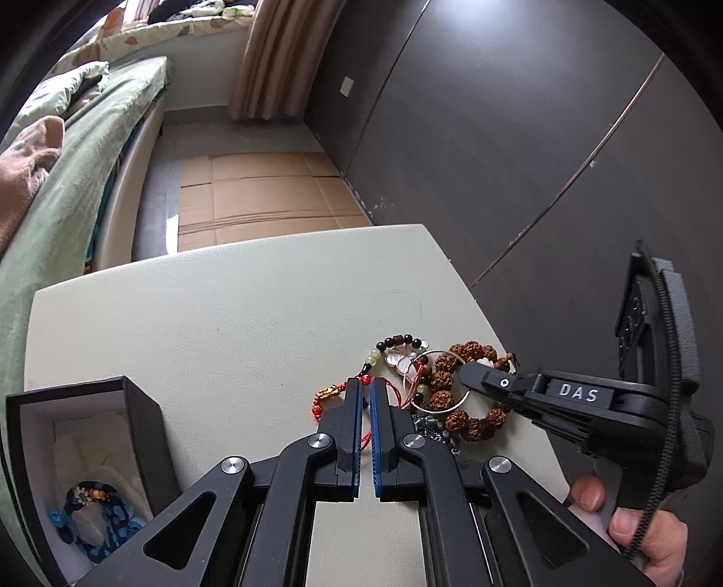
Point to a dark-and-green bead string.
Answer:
(398, 346)

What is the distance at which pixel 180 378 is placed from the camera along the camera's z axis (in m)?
0.149

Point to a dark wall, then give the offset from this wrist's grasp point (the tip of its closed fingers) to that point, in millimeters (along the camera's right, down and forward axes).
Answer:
(520, 136), offset (343, -425, 314)

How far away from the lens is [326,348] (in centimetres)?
19.9

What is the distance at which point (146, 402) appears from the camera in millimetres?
109

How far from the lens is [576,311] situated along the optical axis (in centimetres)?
44.4

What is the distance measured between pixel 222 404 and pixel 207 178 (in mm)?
1039

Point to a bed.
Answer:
(68,181)

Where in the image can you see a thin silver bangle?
(441, 382)

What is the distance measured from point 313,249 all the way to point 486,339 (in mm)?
187

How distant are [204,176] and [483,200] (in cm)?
97.4

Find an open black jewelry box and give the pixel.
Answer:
(86, 465)

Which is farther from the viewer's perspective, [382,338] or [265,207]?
[265,207]

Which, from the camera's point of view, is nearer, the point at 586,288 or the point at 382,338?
the point at 382,338

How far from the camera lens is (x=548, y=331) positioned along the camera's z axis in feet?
1.669

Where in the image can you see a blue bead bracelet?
[97,510]

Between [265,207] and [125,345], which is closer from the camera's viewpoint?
[125,345]

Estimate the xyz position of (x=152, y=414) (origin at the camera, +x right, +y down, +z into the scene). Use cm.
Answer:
(-11.6, 5.5, 11.2)

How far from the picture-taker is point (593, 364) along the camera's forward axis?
1.373 feet

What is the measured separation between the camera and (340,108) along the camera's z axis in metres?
0.993

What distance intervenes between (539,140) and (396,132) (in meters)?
0.492

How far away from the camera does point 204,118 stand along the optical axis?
103.9 centimetres

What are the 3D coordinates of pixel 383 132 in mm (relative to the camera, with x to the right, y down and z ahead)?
(69, -633, 816)
